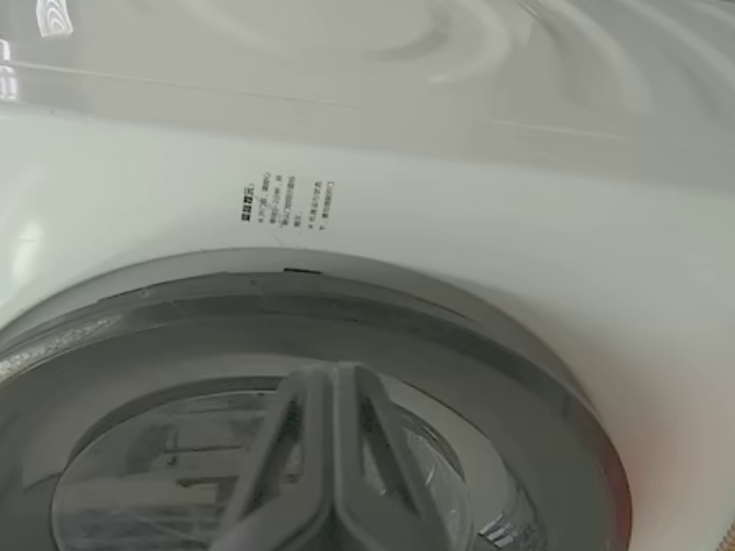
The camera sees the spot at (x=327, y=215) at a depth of 16.2 inches.
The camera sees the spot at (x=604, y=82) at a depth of 20.0 inches.
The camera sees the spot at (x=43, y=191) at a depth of 15.4 inches.
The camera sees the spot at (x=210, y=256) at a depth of 16.3 inches.
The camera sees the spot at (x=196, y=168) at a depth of 15.3 inches.
